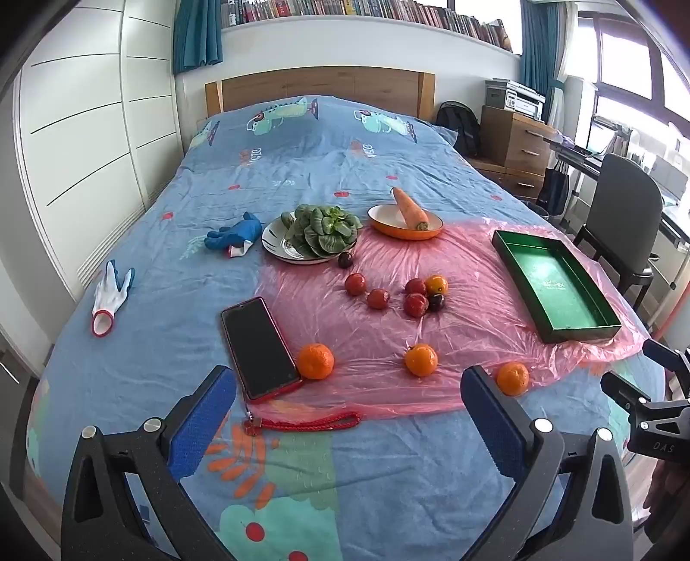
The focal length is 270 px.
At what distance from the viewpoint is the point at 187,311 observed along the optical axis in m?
0.379

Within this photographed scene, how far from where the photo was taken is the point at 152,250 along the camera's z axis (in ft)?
1.725

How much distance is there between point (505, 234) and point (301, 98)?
1203 millimetres

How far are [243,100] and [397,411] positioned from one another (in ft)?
6.227

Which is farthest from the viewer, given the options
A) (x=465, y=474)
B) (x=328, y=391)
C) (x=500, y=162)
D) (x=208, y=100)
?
(x=500, y=162)

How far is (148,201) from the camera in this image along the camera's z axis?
1117 millimetres

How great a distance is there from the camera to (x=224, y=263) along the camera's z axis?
1.526ft

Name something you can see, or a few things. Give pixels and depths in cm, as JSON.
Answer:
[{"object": "pink plastic sheet", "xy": [470, 276], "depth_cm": 43.5}, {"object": "headboard", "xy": [319, 89], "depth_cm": 134.7}, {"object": "bed", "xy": [302, 475], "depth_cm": 22.4}]

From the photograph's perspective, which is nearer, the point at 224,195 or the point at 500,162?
the point at 224,195

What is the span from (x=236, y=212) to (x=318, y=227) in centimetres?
32.3

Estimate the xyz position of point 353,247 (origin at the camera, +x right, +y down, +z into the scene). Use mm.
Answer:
(14, -84, 497)

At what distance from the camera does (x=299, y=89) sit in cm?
133.5

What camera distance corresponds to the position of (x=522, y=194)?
1.588 meters

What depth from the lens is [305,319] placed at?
0.375 meters

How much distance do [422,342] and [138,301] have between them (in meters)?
0.506

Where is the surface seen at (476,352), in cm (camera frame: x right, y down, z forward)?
(17.7, 8.2, 32.2)

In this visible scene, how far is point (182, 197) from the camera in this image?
2.515 ft

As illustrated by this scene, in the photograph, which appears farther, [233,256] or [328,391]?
[233,256]
